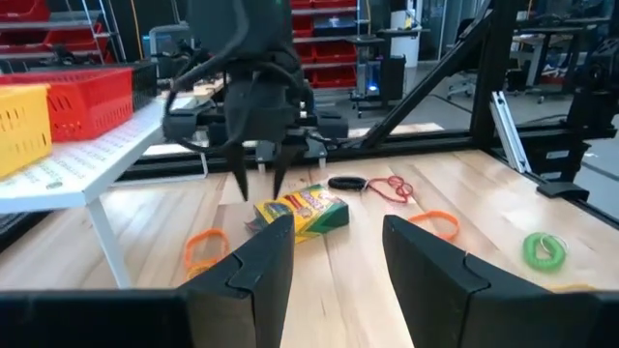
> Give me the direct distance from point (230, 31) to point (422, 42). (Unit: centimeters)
Approximately 438 cm.
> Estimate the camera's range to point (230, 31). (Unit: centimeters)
Estimated at 21 cm.
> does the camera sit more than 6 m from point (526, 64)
no
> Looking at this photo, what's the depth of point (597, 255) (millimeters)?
I'd estimate 319 mm.
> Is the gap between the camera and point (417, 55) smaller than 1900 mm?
no
